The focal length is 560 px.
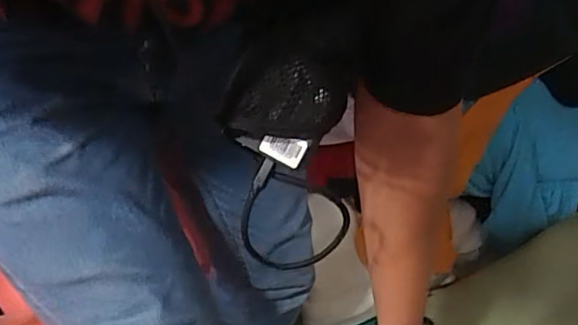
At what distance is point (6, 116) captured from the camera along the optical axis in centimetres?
44.4

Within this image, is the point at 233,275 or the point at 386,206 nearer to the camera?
the point at 386,206

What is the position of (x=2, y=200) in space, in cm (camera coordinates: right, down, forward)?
(-23.1, 3.1, 44.8)

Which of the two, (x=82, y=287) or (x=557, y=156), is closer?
(x=82, y=287)

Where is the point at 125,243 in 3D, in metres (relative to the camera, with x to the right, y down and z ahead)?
(-0.140, 0.070, 0.477)

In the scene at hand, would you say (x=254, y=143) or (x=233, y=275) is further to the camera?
(x=233, y=275)

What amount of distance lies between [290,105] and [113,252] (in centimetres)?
21.1

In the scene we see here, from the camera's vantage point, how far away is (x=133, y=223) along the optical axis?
48.3 centimetres

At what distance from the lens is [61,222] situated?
1.498 feet

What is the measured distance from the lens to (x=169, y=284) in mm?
492

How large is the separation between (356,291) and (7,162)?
0.68 metres

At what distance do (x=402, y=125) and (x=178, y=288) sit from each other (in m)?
0.24

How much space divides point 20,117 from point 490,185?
81.4 cm

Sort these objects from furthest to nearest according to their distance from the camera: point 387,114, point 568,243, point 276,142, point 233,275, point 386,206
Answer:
1. point 568,243
2. point 233,275
3. point 386,206
4. point 387,114
5. point 276,142

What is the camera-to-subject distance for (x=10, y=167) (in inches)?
17.49

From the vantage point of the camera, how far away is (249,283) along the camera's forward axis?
2.199 ft

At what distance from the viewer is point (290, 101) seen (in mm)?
377

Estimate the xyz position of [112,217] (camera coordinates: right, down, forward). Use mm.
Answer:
(-150, 46, 472)

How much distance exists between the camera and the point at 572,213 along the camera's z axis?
40.02 inches

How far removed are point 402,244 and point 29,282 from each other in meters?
0.33

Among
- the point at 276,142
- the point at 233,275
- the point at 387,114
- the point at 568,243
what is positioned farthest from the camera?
the point at 568,243

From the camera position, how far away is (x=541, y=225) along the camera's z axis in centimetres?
102.1

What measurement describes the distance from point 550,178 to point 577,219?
87 millimetres
